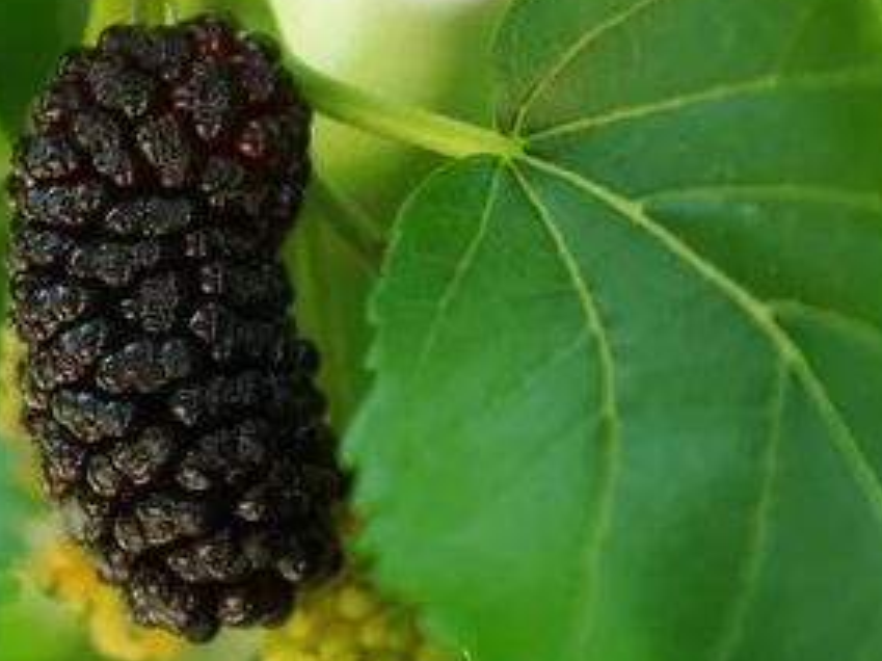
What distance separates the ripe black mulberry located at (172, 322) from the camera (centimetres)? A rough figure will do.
That's 14 cm.
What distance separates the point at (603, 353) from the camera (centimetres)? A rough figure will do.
That's 13 cm.
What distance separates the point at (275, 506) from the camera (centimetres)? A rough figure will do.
That's 14 cm.
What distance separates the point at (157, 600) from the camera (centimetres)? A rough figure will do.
That's 14 cm.
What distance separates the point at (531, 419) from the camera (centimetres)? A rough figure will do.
That's 13 cm.
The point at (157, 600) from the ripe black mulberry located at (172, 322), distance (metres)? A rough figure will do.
Straight line: 0.01 m.
